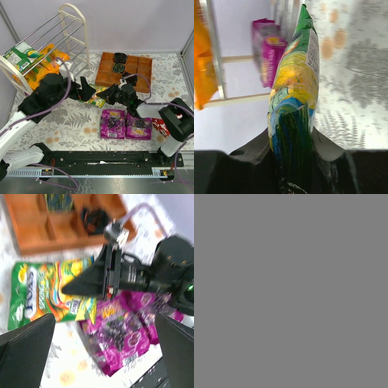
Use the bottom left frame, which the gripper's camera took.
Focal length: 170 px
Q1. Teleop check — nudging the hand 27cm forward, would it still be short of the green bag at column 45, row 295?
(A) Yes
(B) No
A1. (B) No

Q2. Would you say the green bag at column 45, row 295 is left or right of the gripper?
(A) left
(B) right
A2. (A) left

